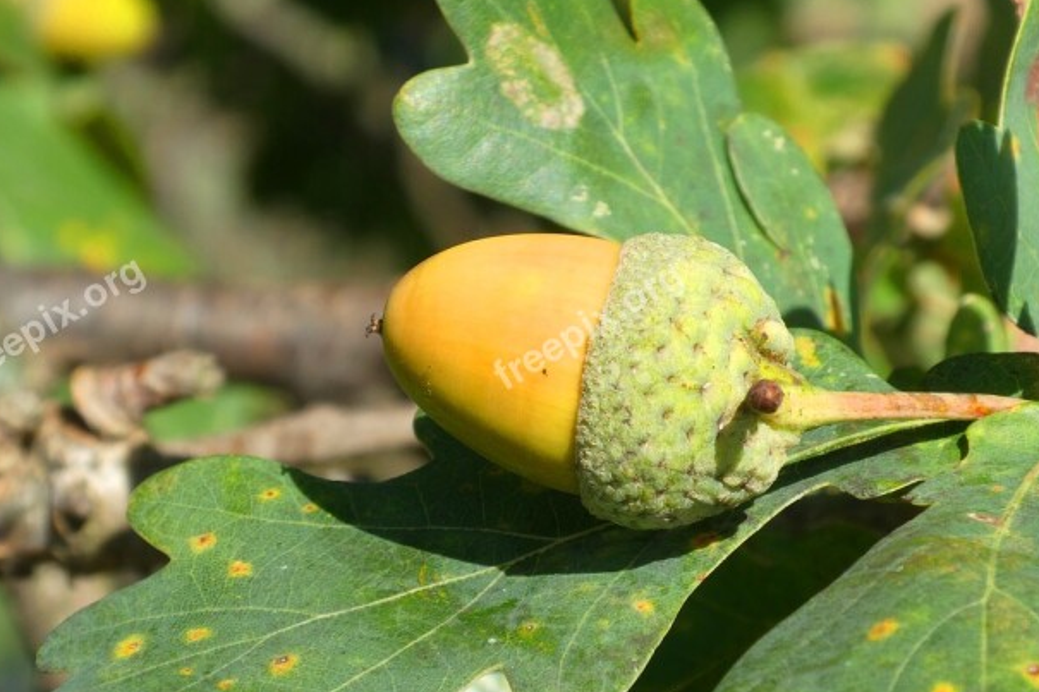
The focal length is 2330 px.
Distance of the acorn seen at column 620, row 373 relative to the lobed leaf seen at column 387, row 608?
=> ~26 millimeters.
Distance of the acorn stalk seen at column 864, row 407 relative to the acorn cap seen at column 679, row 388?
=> ~15 millimeters.
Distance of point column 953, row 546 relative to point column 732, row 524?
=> ~18 millimeters.
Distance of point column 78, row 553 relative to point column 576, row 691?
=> ~88 millimeters.
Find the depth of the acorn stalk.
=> ~165 millimeters.
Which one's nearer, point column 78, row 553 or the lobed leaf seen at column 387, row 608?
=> The lobed leaf seen at column 387, row 608.
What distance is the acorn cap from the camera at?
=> ~159 millimeters.
